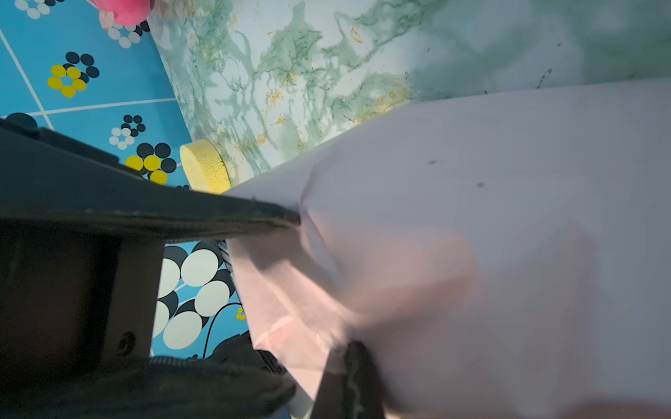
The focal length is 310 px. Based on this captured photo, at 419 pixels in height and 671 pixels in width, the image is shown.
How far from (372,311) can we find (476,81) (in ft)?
0.45

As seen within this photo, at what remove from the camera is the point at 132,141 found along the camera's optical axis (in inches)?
22.02

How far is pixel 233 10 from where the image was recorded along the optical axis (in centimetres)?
29.5

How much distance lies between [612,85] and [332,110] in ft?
0.57

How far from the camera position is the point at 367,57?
0.20m

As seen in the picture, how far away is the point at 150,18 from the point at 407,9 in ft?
1.50

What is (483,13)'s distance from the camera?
0.15 metres

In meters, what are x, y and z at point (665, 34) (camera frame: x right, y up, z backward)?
(0.121, 0.060, -0.110)

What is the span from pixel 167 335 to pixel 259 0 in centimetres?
65.3

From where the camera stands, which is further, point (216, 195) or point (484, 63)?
point (484, 63)

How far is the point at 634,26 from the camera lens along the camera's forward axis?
11.4 cm

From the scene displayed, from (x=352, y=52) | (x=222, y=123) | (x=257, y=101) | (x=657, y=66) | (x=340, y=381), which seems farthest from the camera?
(x=222, y=123)

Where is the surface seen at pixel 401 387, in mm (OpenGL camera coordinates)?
(16, -41, -82)

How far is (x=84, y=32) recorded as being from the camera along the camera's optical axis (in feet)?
1.59

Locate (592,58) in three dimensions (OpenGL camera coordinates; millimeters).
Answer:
(108, 60, -127)

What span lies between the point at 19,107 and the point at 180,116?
0.22 m

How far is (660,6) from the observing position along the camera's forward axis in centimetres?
10.8

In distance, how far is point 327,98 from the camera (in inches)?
9.88

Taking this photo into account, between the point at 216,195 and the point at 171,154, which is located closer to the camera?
the point at 216,195

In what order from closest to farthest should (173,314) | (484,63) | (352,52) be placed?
(484,63) < (352,52) < (173,314)

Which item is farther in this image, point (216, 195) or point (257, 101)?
point (257, 101)

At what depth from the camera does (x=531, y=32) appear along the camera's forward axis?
138mm

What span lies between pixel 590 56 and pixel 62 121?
663 mm
